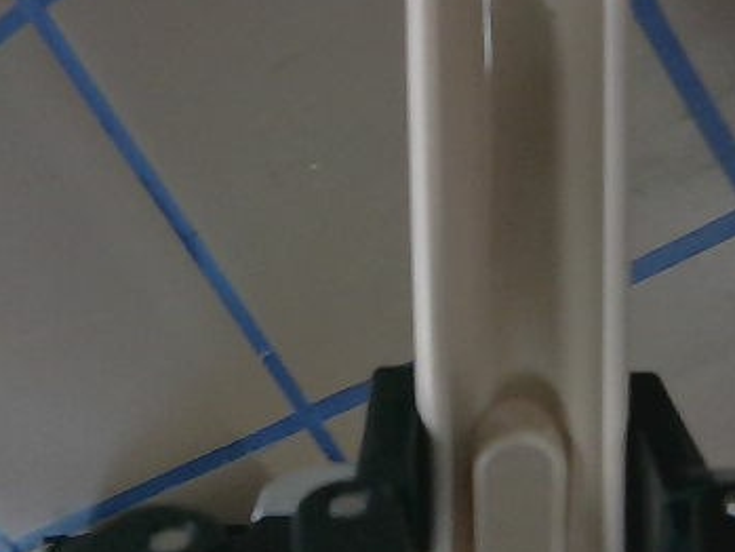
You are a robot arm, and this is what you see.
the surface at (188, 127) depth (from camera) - 0.445 m
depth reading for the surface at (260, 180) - 0.443 m
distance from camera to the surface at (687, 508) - 0.115 m
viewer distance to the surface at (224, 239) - 0.461 m
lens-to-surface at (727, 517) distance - 0.106 m
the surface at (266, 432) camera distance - 0.492 m
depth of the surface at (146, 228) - 0.474 m
